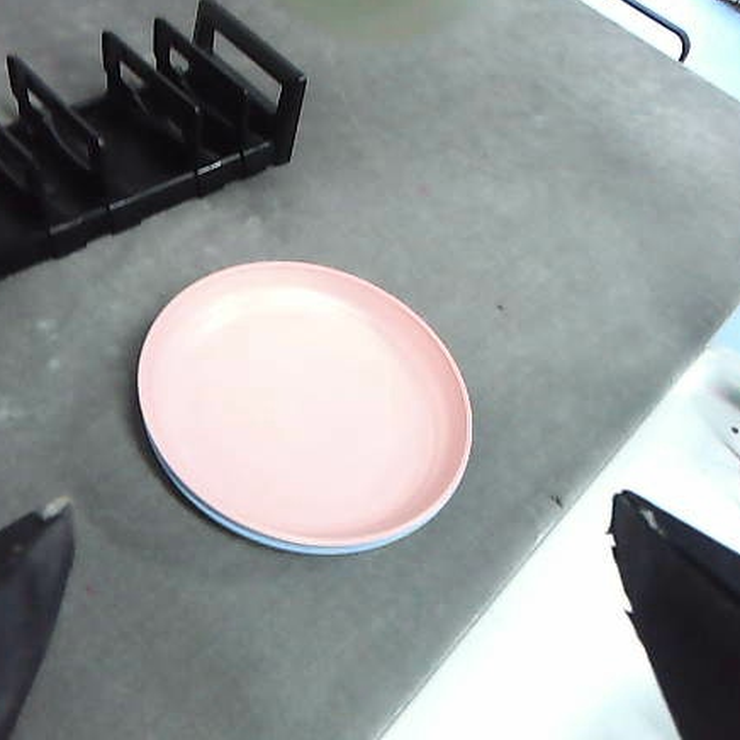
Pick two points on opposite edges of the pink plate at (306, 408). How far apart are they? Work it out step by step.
Actual size ≈ 20.2 cm
Opposite edges: (141, 358), (467, 451)
Size in pixels = √((467 − 141)² + (451 − 358)²) = 339 px
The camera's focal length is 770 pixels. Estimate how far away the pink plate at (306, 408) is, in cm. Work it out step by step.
Depth = focal length × actual size ÷ size in pixels = 770 × 20.2 ÷ 339 = 45.9 cm
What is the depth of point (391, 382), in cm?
50.6
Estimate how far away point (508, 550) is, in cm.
45.7
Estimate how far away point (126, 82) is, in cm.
60.6
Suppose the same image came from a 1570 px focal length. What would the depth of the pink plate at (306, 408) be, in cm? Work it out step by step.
Depth = focal length × actual size ÷ size in pixels = 1570 × 20.2 ÷ 339 = 93.6 cm
